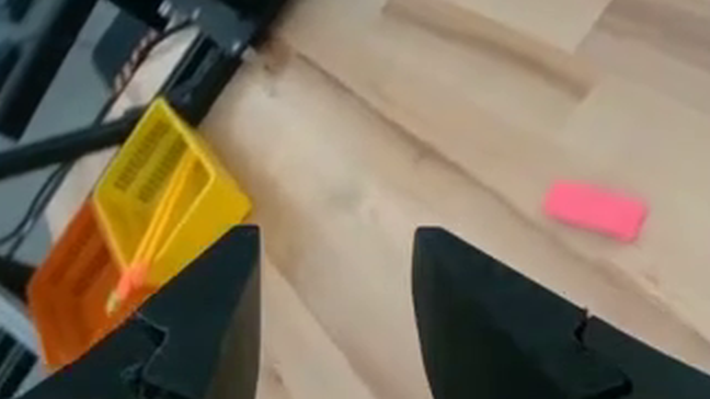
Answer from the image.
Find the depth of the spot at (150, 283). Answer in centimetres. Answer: 54.5 cm
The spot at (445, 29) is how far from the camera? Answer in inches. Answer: 20.0 in
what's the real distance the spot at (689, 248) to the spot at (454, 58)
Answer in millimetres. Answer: 203 mm
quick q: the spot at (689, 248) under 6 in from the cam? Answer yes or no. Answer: no
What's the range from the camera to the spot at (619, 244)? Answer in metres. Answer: 0.375 m
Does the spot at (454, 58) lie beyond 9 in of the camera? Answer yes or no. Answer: yes
